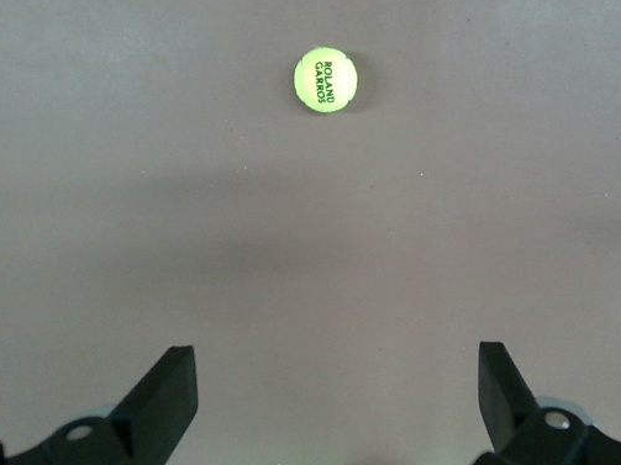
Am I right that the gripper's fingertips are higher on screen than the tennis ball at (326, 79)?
no

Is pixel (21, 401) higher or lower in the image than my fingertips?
lower

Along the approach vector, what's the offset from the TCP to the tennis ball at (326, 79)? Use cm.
34.4 cm

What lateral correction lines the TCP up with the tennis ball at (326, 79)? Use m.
left 0.036 m

